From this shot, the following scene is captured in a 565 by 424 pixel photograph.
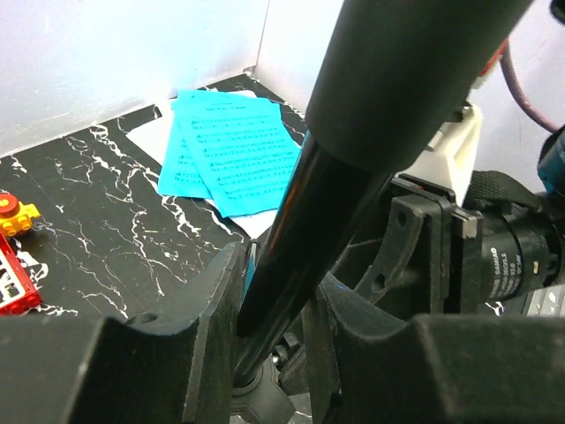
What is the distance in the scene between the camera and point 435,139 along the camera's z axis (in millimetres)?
170

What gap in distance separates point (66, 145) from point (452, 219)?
58.5 cm

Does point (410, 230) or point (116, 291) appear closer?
point (410, 230)

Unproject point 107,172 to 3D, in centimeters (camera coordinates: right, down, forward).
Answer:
(-26.3, -6.6, 53.5)

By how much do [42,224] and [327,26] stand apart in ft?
1.977

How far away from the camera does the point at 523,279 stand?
0.597 ft

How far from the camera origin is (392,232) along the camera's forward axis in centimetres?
16.6

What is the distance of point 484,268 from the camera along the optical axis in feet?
0.575

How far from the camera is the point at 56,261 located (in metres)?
0.430

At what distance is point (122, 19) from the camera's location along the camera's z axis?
0.526m

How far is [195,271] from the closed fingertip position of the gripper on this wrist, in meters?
0.341

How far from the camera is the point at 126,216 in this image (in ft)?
1.625

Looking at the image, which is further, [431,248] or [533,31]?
[533,31]

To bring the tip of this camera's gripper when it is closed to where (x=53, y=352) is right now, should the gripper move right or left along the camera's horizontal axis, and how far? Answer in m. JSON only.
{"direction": "left", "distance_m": 0.018}

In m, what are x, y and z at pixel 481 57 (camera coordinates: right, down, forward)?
(0.031, -0.024, 0.052)

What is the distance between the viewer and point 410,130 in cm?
6.0

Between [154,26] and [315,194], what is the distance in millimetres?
622

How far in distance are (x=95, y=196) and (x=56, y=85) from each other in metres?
0.178

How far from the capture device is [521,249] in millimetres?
178

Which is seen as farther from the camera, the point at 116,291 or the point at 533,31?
the point at 533,31

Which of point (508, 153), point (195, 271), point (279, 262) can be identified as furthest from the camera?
point (508, 153)

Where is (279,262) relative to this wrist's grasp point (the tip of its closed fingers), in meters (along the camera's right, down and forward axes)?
(0.003, -0.005, -0.053)

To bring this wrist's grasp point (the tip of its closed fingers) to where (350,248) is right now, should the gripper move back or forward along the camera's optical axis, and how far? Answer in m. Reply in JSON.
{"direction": "forward", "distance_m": 0.054}

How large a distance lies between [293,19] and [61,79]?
0.460 meters

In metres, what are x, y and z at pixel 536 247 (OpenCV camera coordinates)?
(0.137, 0.017, 0.180)

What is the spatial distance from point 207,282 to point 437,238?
0.350ft

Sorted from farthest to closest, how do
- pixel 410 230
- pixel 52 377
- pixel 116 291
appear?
1. pixel 116 291
2. pixel 410 230
3. pixel 52 377
